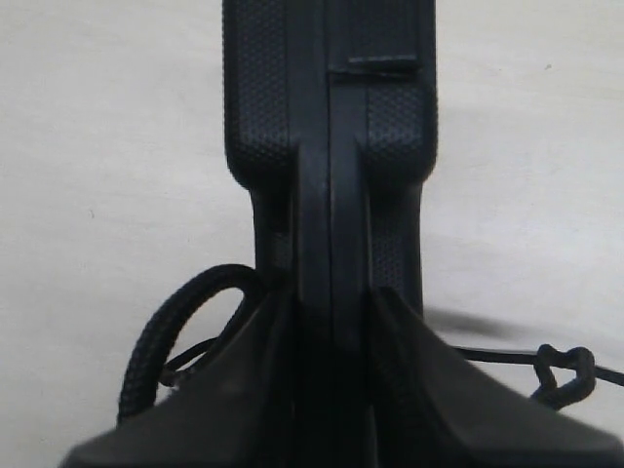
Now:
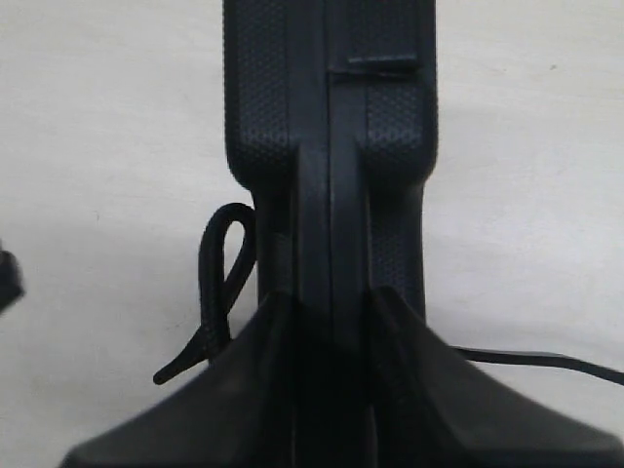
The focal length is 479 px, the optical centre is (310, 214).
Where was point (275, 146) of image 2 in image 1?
moved
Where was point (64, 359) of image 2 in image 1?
[58, 359]
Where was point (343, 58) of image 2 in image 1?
moved
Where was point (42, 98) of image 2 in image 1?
[37, 97]
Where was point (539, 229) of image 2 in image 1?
[534, 228]
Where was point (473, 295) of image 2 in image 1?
[468, 295]
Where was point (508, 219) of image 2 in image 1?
[503, 219]
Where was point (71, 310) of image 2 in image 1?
[65, 309]
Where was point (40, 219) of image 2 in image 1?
[34, 218]
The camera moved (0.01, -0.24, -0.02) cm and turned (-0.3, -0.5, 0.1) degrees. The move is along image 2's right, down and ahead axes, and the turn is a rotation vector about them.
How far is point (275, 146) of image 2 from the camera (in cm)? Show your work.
In image 1: it moved, so can't triangulate
Depth by eye: about 11.4 cm
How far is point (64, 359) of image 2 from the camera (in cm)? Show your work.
In image 1: (58, 359)
Lens distortion: small
With the camera's turn undone = (58, 359) rotated by (0.3, 0.5, -0.1) degrees = (64, 356)
Parallax in y = 356 - 359 = -3 px, too small to triangulate
Depth by eye: about 34.2 cm
